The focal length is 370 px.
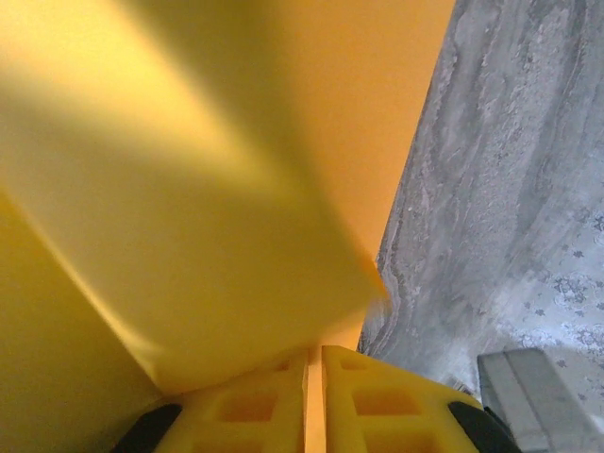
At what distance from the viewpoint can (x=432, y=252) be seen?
0.128 meters

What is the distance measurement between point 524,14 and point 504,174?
65 millimetres

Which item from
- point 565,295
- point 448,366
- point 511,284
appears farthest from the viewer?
point 565,295

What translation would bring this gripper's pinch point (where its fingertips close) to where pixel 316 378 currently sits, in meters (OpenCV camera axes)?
(0.001, 0.008, 0.011)

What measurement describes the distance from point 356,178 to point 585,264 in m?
0.662

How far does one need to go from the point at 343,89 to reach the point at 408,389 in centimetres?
5.4

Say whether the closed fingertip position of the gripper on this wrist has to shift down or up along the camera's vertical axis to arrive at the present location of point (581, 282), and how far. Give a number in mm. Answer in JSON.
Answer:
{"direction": "down", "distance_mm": 53}

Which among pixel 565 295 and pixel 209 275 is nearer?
pixel 209 275

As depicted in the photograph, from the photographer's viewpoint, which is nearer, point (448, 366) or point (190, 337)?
point (190, 337)

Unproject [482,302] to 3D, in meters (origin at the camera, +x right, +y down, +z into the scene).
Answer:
(0.119, 0.051, 0.250)

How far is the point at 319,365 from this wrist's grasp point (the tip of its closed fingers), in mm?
7

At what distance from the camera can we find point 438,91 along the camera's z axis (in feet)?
0.262

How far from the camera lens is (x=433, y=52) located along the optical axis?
7.0 cm

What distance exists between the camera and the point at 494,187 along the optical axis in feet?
0.467

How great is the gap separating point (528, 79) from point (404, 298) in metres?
0.081

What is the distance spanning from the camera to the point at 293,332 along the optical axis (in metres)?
0.083

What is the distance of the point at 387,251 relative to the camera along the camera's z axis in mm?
102

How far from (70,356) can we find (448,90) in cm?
8.7

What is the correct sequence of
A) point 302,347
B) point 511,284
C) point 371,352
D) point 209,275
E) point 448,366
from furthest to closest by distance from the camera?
point 511,284, point 448,366, point 371,352, point 302,347, point 209,275

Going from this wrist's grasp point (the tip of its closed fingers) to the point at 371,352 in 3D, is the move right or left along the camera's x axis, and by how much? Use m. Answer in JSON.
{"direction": "right", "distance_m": 0.022}

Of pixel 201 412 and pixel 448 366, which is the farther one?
pixel 448 366

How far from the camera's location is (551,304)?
599 mm

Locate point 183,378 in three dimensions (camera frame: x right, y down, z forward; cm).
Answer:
(-2.2, 2.7, 6.6)

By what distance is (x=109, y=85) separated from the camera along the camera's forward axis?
3.6 centimetres

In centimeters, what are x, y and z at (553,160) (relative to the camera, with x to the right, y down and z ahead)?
(12.9, -3.5, 19.2)

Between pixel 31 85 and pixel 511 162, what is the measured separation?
15.2 centimetres

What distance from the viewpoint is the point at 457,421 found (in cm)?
5.7
